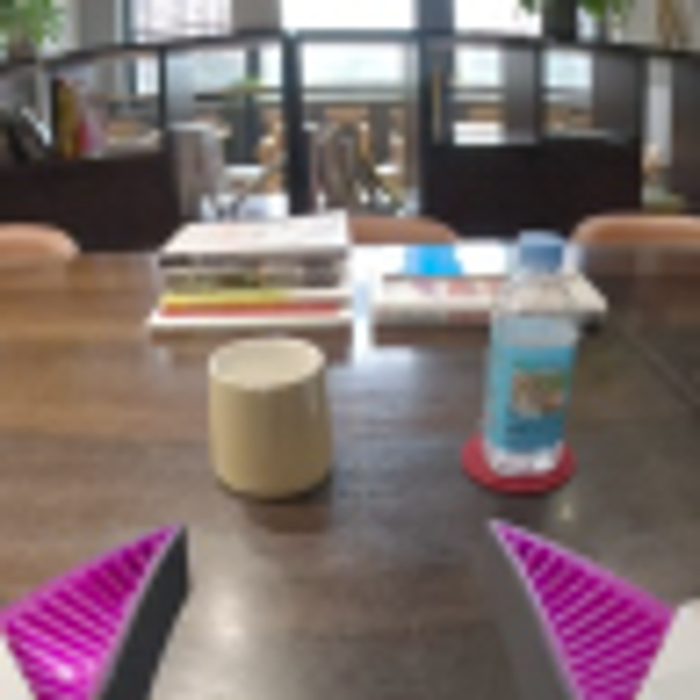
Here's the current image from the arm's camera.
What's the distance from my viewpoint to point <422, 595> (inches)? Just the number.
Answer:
24.7
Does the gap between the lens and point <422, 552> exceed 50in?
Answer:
No.
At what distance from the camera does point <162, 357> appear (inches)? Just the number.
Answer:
45.2
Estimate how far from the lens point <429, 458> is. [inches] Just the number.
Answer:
34.0
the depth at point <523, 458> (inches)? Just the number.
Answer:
31.4
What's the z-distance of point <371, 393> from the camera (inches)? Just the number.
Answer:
40.7
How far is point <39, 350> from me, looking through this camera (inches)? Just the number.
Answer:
45.5
